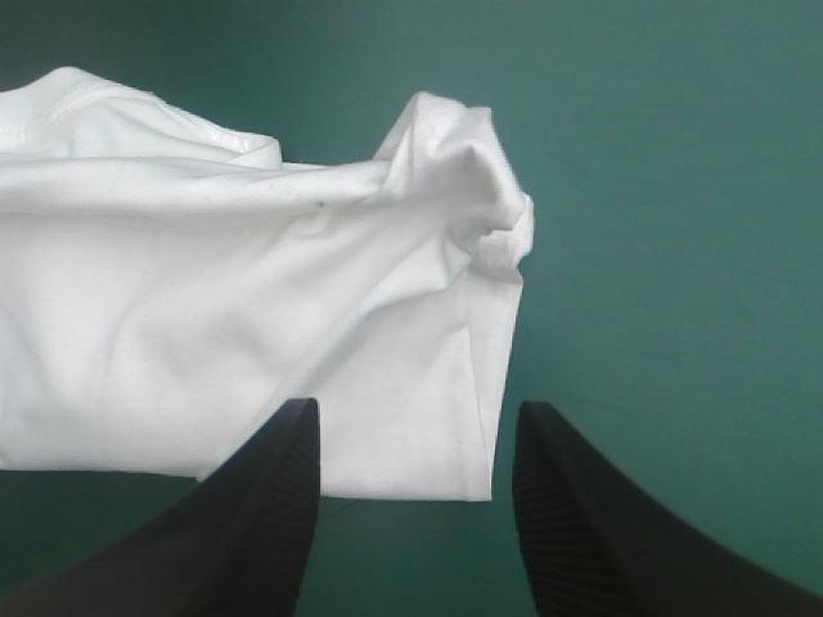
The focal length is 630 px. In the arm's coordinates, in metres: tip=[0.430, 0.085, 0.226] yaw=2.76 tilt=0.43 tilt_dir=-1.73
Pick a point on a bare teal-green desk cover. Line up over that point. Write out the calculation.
Bare teal-green desk cover: pixel (661, 122)
Going straight down, the gripper lands at: (444, 374)
Gap right in the image ≈ 0.086 m
Gap up in the image ≈ 0.107 m
Image right, in the arm's axes = (cos(yaw), sin(yaw)) = (cos(2.76), sin(2.76)) = (-0.928, 0.372)
Image up, in the arm's axes = (-sin(yaw), cos(yaw)) = (-0.372, -0.928)
Move = gap right × image right + gap up × image up = 0.086 × (-0.928, 0.372) + 0.107 × (-0.372, -0.928) = (-0.120, -0.067) m
New position = tip + move = (0.430, 0.085) + (-0.120, -0.067) = (0.310, 0.018) m
Length of the move = √((-0.120)² + (-0.067)²) = 0.137 m
Lined up before moving (within 0.02 m)? 0.137 ≥ 0.02, so no
